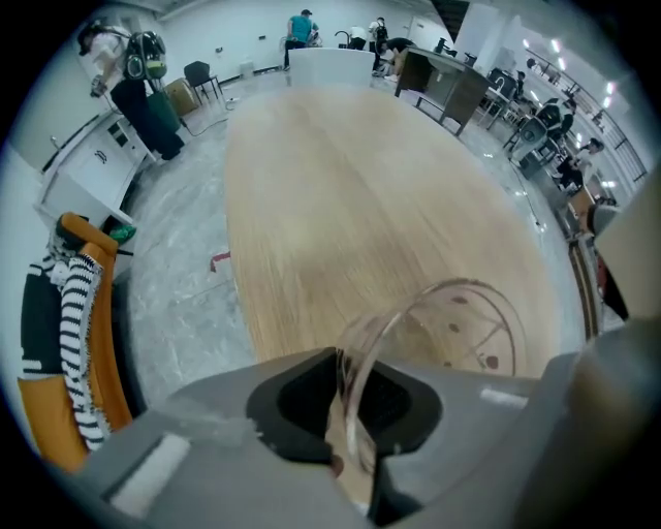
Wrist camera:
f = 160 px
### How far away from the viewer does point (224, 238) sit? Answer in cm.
63.0cm

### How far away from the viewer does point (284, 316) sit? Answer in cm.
12.1cm

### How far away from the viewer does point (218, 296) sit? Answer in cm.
55.4cm

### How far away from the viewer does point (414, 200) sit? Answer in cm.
16.5cm

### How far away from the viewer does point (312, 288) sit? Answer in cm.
12.9cm

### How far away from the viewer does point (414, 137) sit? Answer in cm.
22.1cm

